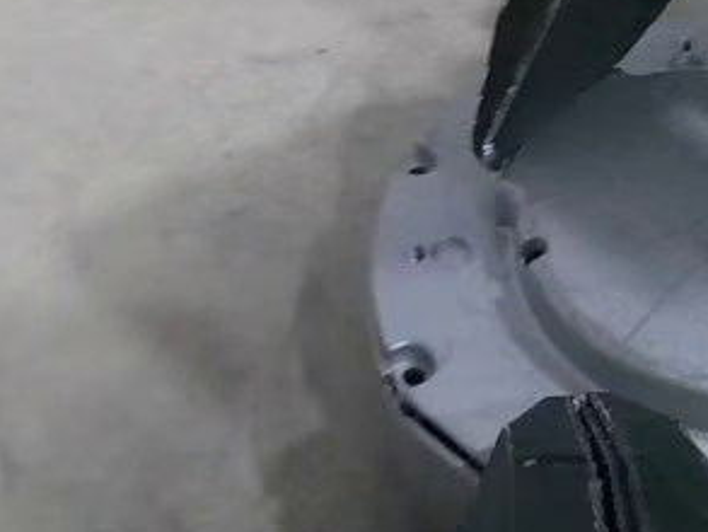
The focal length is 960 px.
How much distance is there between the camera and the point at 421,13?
0.710ft

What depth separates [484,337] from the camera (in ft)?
0.38

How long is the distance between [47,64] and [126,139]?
0.106 feet

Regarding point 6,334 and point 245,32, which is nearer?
point 6,334

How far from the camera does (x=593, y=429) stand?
0.288ft

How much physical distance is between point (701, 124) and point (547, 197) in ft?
0.08

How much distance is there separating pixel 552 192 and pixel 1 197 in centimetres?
11.0

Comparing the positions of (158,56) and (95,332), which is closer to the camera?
(95,332)

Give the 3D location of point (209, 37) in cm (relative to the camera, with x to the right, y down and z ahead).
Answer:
(-3.0, -4.8, 21.6)

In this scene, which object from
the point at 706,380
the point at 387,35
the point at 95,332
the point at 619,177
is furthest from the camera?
the point at 387,35

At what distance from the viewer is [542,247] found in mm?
120

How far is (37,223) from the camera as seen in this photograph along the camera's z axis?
0.598ft

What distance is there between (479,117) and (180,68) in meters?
0.10

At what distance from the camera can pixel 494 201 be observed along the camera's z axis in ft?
0.42

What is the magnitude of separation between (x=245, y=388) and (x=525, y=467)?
0.08 metres

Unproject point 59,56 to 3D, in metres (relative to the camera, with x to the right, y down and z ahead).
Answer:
(-0.061, -0.043, 0.216)

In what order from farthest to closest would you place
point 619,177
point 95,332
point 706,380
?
point 95,332 → point 619,177 → point 706,380

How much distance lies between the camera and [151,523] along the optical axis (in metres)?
0.14

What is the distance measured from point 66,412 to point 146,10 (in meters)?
0.11

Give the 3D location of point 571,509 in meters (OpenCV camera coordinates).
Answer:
(0.017, 0.019, 0.071)

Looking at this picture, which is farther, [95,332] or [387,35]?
[387,35]

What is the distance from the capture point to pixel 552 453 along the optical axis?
83 mm

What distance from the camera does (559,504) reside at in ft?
0.23
